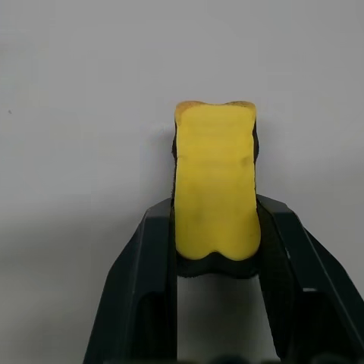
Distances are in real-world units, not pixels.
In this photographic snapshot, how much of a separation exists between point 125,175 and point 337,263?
3.55 inches

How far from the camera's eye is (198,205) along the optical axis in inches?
3.58

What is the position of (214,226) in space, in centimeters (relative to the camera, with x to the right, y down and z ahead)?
(0.9, 1.3, 8.8)

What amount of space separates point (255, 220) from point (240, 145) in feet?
0.089

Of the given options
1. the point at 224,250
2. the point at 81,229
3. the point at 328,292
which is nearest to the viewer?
the point at 328,292

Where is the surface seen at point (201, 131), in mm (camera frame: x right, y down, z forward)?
(7, -18, 105)

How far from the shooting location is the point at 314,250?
0.222 ft

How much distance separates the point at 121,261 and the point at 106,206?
5.8cm

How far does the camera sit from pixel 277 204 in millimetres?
87

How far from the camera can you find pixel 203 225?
88 millimetres

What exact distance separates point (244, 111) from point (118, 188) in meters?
0.060

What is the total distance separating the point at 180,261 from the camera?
0.084 m

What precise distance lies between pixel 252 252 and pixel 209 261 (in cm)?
1.2

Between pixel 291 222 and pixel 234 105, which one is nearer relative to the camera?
pixel 291 222

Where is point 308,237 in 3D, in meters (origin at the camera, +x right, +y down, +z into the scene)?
(0.030, 0.013, 0.070)

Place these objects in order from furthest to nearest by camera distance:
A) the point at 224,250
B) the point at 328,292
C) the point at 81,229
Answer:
the point at 81,229, the point at 224,250, the point at 328,292

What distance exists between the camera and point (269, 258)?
7.7 centimetres

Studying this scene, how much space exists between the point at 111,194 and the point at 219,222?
0.186 feet

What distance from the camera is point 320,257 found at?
67 millimetres

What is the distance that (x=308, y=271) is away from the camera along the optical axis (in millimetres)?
63

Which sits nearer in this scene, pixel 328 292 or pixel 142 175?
pixel 328 292

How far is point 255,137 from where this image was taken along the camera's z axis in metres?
0.108

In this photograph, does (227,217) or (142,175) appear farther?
(142,175)
